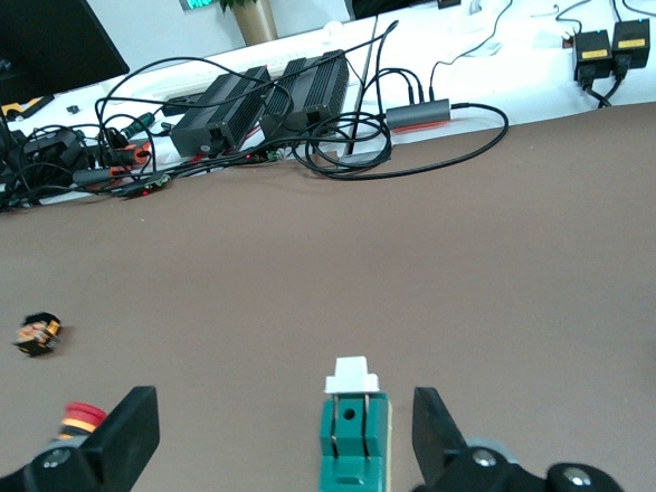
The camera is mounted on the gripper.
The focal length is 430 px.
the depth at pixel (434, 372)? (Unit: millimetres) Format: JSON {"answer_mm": 359}
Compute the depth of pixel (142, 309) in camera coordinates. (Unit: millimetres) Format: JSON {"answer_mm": 515}
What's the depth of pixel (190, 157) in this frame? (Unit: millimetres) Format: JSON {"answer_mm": 793}
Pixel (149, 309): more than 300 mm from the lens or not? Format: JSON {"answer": true}
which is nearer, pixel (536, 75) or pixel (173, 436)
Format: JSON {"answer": "pixel (173, 436)"}
